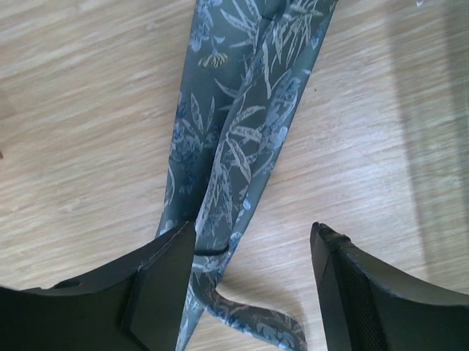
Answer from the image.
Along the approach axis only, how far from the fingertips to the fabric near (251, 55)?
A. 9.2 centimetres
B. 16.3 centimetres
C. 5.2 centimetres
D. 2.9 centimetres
A. 9.2 centimetres
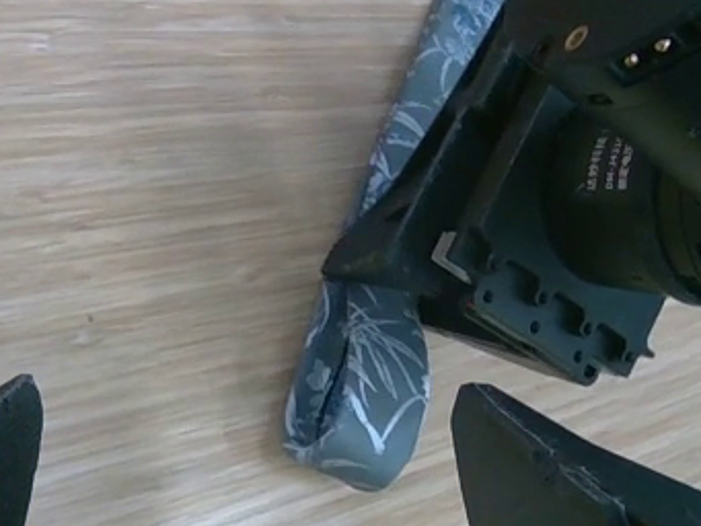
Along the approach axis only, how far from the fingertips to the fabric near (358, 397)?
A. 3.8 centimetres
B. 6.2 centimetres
B. 6.2 centimetres
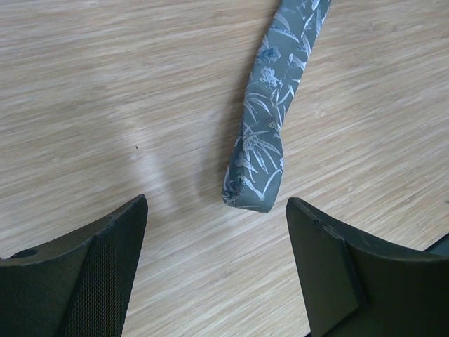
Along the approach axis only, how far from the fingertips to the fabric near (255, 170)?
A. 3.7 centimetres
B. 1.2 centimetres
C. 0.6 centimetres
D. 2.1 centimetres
A. 3.7 centimetres
